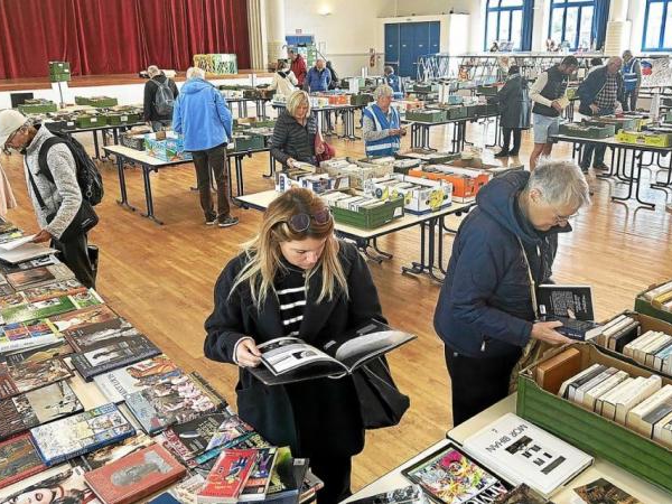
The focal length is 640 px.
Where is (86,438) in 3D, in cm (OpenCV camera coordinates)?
(-72, 54, 186)

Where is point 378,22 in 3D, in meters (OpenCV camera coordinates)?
(1.46, -7.93, 22.06)

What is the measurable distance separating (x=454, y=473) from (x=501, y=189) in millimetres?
895

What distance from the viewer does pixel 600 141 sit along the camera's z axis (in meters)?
7.34

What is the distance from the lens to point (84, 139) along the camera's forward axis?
12.3 meters

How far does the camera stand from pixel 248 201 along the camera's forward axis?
4.99 metres

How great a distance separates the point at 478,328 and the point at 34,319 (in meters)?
1.80

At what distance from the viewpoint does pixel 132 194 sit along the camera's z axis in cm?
810

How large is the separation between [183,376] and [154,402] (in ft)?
0.63

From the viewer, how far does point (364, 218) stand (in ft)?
13.7

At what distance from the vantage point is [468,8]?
66.2 ft

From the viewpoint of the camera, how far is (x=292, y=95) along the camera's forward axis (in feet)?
18.4

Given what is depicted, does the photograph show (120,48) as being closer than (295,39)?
Yes

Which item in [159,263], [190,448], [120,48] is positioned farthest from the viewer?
[120,48]

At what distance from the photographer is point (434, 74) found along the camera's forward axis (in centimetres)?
2021

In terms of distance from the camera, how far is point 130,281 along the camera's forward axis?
5.24 metres

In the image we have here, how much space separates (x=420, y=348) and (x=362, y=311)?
2071mm

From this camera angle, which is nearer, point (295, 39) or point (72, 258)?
point (72, 258)

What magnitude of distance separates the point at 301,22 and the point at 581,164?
44.7ft

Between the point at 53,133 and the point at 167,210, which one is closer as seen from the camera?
the point at 53,133

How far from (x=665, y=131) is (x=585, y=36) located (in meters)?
12.0

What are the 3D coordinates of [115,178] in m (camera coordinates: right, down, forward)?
(-3.07, -1.02, 8.95)

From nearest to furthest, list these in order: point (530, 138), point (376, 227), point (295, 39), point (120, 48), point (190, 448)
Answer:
point (190, 448), point (376, 227), point (530, 138), point (120, 48), point (295, 39)
